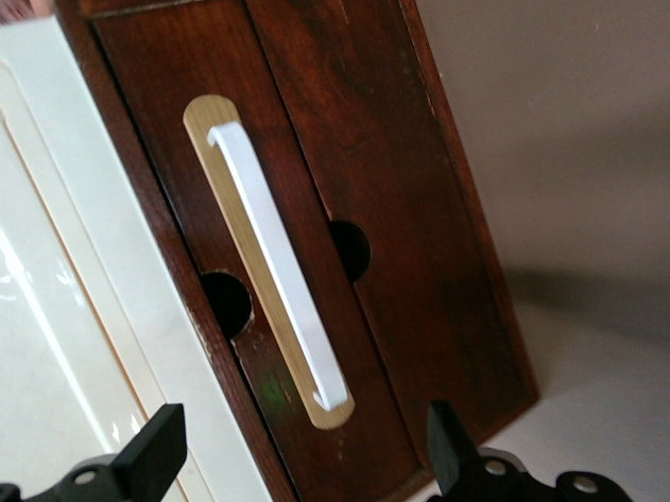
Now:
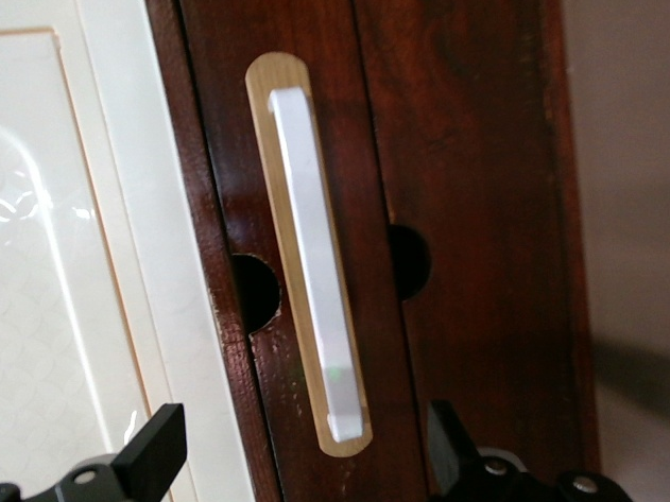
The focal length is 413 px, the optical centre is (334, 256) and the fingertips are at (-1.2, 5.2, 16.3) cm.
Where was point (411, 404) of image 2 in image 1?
[379, 368]
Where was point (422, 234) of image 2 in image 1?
[357, 224]
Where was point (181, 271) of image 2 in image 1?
[158, 298]
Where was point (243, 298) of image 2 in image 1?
[218, 310]
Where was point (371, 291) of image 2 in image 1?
[326, 280]
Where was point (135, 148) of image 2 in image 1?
[94, 196]
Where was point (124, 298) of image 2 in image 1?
[111, 335]
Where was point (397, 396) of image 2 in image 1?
[366, 363]
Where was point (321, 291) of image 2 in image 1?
[290, 287]
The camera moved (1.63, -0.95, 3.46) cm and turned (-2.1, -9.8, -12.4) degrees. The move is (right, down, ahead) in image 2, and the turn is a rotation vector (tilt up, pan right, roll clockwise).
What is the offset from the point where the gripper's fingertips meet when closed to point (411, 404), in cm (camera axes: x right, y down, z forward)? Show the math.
Same point in image 1: (379, 368)
Lens distortion: small
Without the rotation = (379, 368) rotated by (2.1, 9.8, 12.4) degrees = (427, 370)
Disparity in y = 370 - 404 = -34 px
Pixels from centre = 370 - 256 = 114 px
Depth = (focal length * move down - pixels from centre * move ahead) / disparity = (413 * (-0.95) - 114 * 3.46) / (-34) = (-392.35 - 394.44) / (-34) = -786.79 / (-34) = 23.1 cm
Right of the camera = (x - centre x) * depth / focal length = (411 - 334) * 23.1 / 413 = 4.3 cm
Down from the camera = (y - centre y) * depth / focal length = (404 - 256) * 23.1 / 413 = 8.3 cm
From the fingertips = (right, down, depth) - fingertips = (4.3, 8.3, 23.1) - (-1.2, 5.2, 16.3) = (5.5, 3.1, 6.8) cm
If I closed now, would that point be between the fingertips? no
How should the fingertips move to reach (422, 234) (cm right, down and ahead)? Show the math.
Same point in image 1: (357, 224)
Lens distortion: small
Without the rotation = (357, 224) rotated by (2.1, 9.8, 12.4) degrees = (437, 221)
Disparity in x = 437 - 422 = 15 px
Pixels from centre = 437 - 334 = 103 px
Depth = (focal length * move right - pixels from centre * move ahead) / disparity = (413 * 1.63 - 103 * 3.46) / 15 = (673.19 - 356.38) / 15 = 316.81 / 15 = 21.1 cm
Right of the camera = (x - centre x) * depth / focal length = (422 - 334) * 21.1 / 413 = 4.5 cm
Down from the camera = (y - centre y) * depth / focal length = (234 - 256) * 21.1 / 413 = -1.1 cm
From the fingertips = (right, down, depth) - fingertips = (4.5, -1.1, 21.1) - (-1.2, 5.2, 16.3) = (5.7, -6.3, 4.8) cm
If I closed now, would that point be between the fingertips? no
